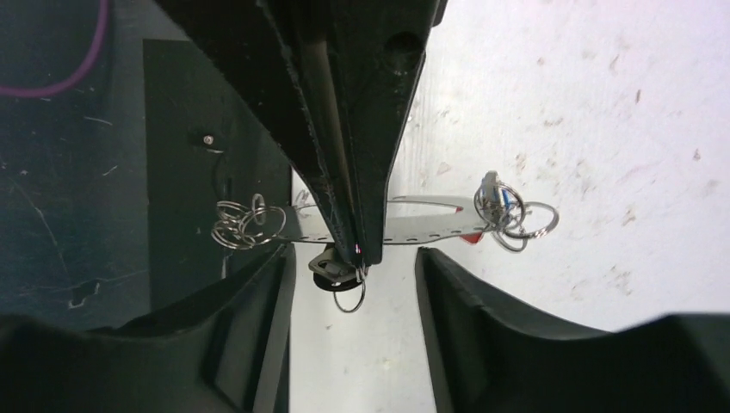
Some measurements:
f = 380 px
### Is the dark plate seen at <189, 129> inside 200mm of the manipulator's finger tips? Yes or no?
no

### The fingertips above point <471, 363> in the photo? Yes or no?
Yes.

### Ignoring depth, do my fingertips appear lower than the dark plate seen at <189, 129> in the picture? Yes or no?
Yes.

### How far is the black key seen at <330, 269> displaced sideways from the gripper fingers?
For the black key seen at <330, 269>: 10mm left.

